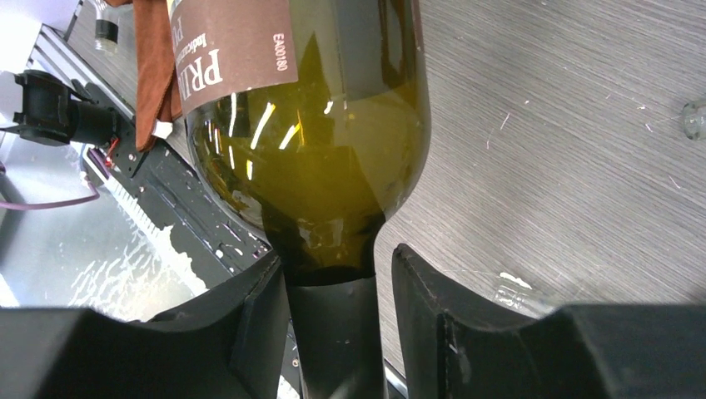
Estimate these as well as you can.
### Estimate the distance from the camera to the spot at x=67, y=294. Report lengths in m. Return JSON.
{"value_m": 0.622}

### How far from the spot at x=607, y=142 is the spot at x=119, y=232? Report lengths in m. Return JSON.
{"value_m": 0.649}

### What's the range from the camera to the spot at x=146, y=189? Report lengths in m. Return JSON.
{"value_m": 0.542}

